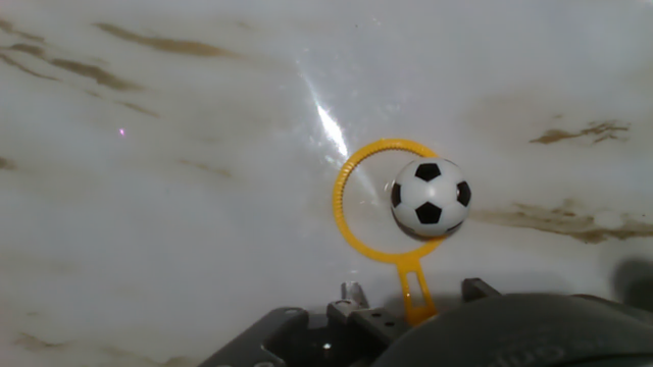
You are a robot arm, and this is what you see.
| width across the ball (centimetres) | 3.4 |
